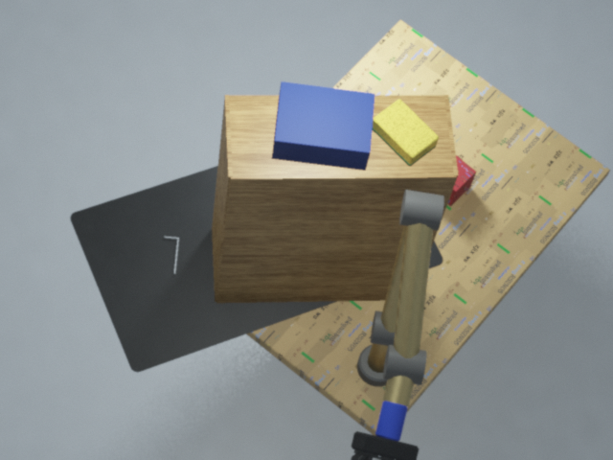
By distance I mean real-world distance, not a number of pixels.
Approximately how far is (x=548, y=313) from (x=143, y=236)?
4.160ft

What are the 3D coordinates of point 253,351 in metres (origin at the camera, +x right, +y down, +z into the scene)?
(-0.132, 0.300, 3.970)

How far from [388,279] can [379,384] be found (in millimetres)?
209

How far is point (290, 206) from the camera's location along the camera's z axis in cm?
288.2

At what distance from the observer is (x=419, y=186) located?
2844 mm

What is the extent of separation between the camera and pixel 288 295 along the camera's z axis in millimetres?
3222

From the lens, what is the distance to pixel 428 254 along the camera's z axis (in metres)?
2.797

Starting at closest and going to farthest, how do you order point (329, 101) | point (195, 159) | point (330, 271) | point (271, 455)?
point (329, 101), point (330, 271), point (271, 455), point (195, 159)

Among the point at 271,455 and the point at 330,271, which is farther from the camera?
the point at 271,455

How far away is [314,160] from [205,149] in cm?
145.7

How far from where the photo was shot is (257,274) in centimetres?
312.5

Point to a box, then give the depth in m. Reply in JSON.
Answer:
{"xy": [324, 126], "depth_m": 2.771}

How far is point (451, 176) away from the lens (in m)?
2.823

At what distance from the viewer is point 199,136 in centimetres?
423.7

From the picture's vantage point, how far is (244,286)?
10.396 feet

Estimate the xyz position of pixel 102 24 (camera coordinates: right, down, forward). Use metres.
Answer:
(-0.555, -0.561, 4.370)

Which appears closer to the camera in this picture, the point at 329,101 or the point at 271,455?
the point at 329,101

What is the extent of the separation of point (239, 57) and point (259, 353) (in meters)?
0.874
